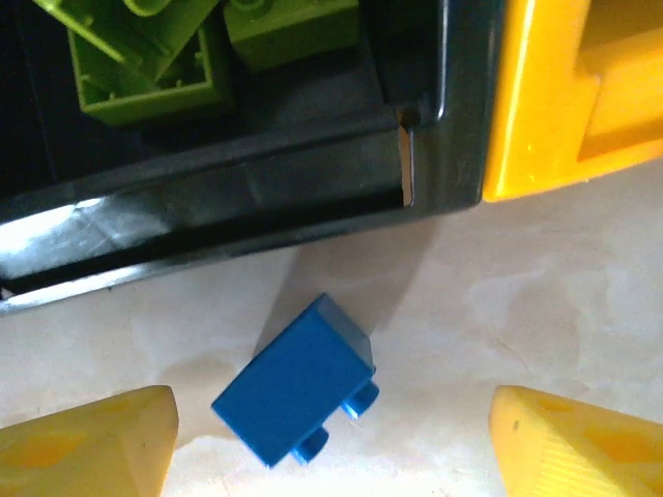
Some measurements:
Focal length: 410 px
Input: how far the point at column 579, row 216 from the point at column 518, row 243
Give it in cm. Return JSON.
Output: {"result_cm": 1.8}
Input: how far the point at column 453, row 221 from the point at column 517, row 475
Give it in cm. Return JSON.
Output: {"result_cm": 6.4}
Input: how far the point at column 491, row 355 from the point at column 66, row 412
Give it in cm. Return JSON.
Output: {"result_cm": 10.3}
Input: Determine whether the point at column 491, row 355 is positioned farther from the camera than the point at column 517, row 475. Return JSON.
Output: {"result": true}
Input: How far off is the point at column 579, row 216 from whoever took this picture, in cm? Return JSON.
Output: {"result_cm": 11.2}
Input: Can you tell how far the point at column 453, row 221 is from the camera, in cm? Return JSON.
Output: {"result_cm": 11.5}
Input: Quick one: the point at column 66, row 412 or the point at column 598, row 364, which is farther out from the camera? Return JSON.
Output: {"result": "point at column 598, row 364"}
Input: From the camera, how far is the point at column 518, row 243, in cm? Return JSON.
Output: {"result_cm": 11.4}
